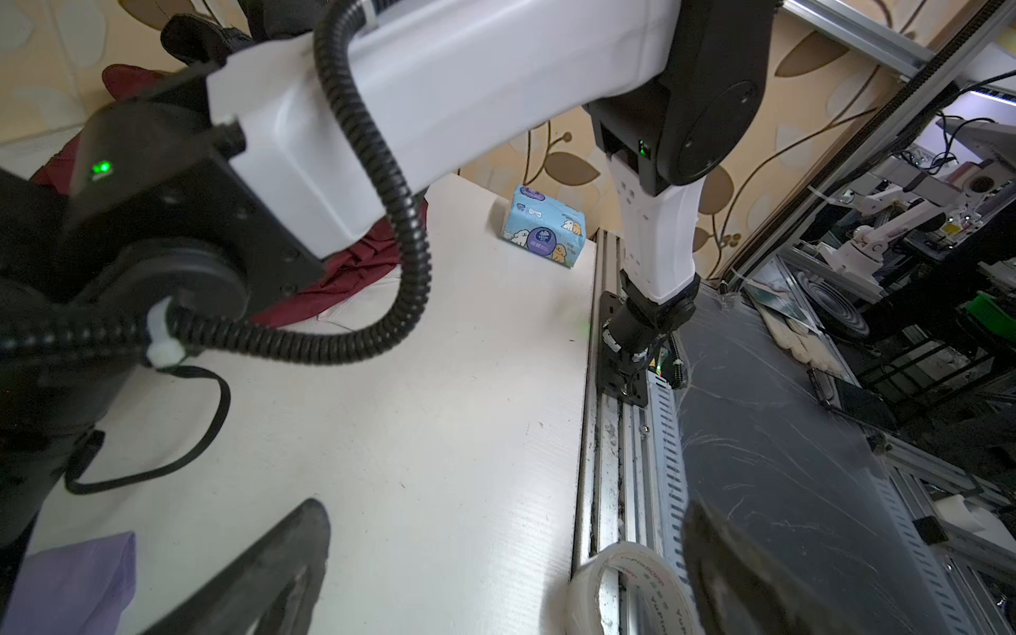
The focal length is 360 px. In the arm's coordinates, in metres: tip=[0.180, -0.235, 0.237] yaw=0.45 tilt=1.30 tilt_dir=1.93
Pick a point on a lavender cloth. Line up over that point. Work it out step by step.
Lavender cloth: pixel (93, 598)
Spot straight below the gripper: below the picture
Gap right in the picture ≈ -0.184 m
Gap up in the picture ≈ 0.014 m
Picture right, in the arm's axes = (cos(yaw), sin(yaw)) = (cos(0.45), sin(0.45)) = (0.900, 0.435)
Picture up, in the arm's axes = (-sin(yaw), cos(yaw)) = (-0.435, 0.900)
Move = gap right · picture right + gap up · picture up = -0.184 · (0.900, 0.435) + 0.014 · (-0.435, 0.900) = (-0.172, -0.067) m
New position = tip + move = (0.180, -0.235) + (-0.172, -0.067) = (0.008, -0.302) m
Distance to move = √((-0.172)² + (-0.067)²) = 0.185 m
Already lined up (within 0.02 m)? 0.185 ≥ 0.02, so no
